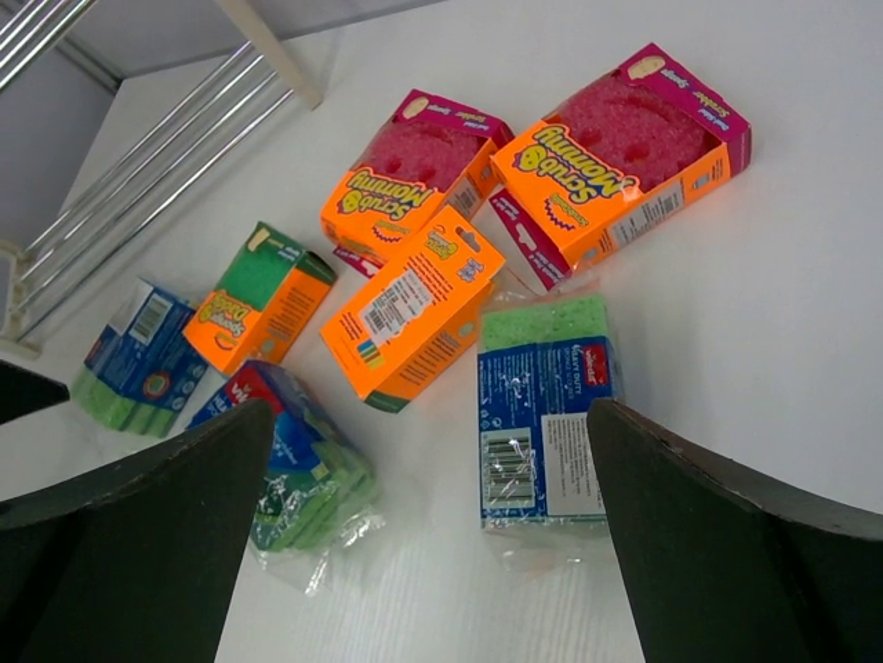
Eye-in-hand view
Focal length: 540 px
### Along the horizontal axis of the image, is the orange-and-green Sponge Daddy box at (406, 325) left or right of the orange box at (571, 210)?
left

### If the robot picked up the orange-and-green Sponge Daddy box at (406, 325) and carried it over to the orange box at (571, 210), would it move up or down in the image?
up

